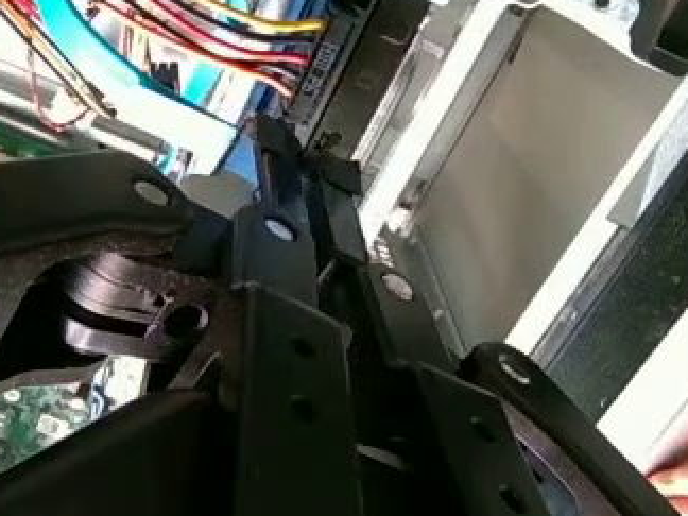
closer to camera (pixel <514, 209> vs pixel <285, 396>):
Pixel <285, 396>
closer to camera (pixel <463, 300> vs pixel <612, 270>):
Pixel <612, 270>
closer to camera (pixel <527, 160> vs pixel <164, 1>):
Pixel <164, 1>
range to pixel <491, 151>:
30.8 cm
